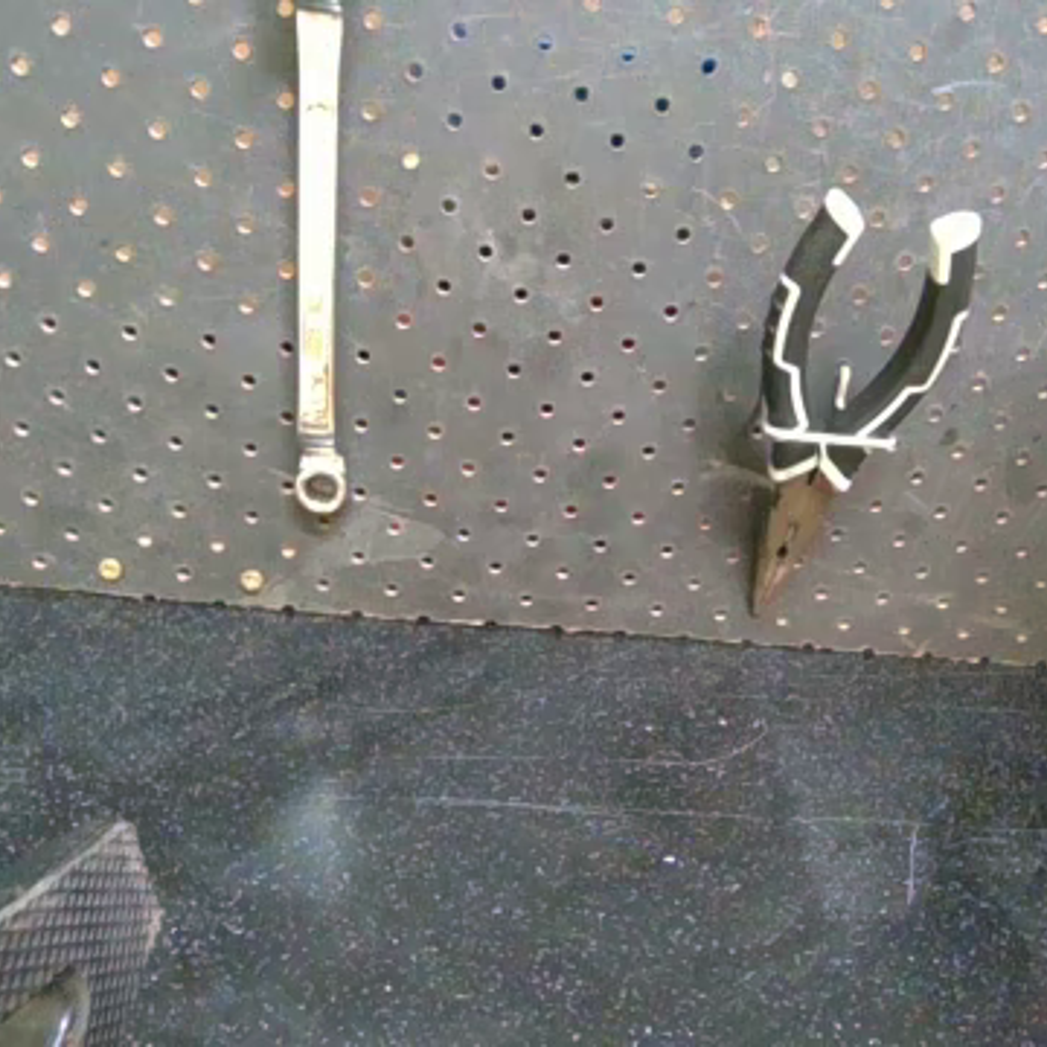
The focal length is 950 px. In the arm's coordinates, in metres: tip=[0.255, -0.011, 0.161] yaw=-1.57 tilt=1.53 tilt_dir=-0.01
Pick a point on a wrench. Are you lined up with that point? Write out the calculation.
Wrench: pixel (315, 263)
Going straight down, the gripper lands: below the picture
Gap right in the picture ≈ -0.102 m
Gap up in the picture ≈ 0.236 m
Picture right, in the arm's axes = (cos(yaw), sin(yaw)) = (cos(-1.57), sin(-1.57)) = (0.001, -1.000)
Picture up, in the arm's axes = (-sin(yaw), cos(yaw)) = (1.000, 0.001)
Move = gap right · picture right + gap up · picture up = -0.102 · (0.001, -1.000) + 0.236 · (1.000, 0.001) = (0.236, 0.102) m
Target = tip + move = (0.255, -0.011) + (0.236, 0.102) = (0.491, 0.091) m
Length of the move = √(0.236² + 0.102²) = 0.257 m
Lined up (within 0.02 m)? 0.257 ≥ 0.02, so no
